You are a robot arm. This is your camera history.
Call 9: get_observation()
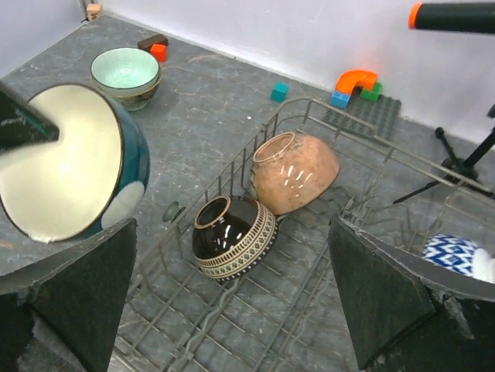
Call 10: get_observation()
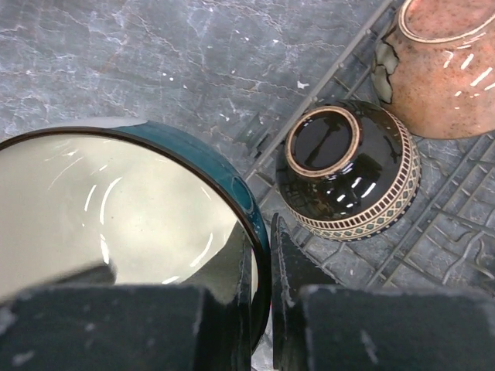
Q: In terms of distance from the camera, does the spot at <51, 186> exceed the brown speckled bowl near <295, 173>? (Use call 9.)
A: No
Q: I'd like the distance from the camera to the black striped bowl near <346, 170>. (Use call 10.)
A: 20.9 cm
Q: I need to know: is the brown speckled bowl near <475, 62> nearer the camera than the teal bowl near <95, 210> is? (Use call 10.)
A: No
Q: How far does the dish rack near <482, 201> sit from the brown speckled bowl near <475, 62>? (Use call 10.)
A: 17.5 cm
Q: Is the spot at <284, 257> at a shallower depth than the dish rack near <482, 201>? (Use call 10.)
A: Yes
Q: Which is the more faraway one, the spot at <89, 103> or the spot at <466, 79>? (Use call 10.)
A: The spot at <89, 103>
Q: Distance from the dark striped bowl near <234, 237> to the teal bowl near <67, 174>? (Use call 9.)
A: 17.8 cm
